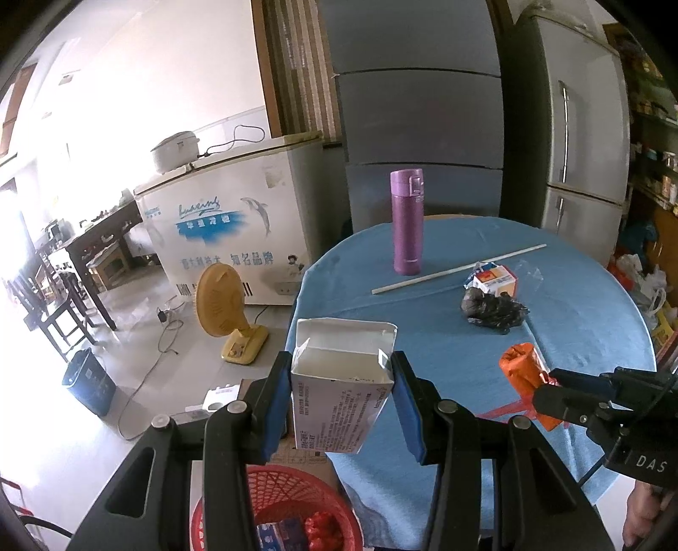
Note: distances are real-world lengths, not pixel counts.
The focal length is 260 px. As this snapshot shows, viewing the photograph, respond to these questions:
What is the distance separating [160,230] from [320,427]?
63.29 inches

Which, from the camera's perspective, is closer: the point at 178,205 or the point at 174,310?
the point at 178,205

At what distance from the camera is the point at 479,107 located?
1.999 ft

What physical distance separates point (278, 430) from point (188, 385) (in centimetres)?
131.0

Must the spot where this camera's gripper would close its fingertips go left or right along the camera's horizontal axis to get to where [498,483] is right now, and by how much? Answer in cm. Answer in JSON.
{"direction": "right", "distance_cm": 4.8}

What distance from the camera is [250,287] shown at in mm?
1374

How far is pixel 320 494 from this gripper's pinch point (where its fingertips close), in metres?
0.302

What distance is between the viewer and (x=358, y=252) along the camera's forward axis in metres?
0.655

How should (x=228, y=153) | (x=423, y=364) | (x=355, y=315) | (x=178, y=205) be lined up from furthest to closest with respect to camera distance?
(x=178, y=205), (x=228, y=153), (x=355, y=315), (x=423, y=364)

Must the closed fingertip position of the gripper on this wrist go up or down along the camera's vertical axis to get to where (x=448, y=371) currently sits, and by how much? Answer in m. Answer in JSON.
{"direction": "down", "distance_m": 0.083}

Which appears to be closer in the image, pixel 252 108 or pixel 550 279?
pixel 550 279

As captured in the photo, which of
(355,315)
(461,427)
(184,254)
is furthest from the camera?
(184,254)

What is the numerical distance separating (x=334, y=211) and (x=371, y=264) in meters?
1.063

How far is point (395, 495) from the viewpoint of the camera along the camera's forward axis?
0.217 meters

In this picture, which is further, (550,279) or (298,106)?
(298,106)

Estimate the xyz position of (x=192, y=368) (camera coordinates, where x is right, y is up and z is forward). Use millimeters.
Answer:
(-772, -409, 1169)

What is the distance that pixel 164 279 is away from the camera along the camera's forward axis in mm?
2025

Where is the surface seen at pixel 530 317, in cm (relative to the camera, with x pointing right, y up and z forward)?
(36.2, -5.0, 39.4)

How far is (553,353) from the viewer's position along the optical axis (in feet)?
1.043

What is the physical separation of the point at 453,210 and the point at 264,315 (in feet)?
3.661

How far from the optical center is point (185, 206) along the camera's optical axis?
1.133 meters

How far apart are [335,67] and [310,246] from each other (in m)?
0.792

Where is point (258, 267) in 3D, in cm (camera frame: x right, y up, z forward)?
(-41.3, 11.9, 128.5)

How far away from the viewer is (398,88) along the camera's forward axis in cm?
64.2

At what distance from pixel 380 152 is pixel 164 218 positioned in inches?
47.60

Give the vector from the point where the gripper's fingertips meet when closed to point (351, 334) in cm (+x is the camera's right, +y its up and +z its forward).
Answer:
(0.6, 1.6, -2.1)

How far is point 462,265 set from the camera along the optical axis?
55.8cm
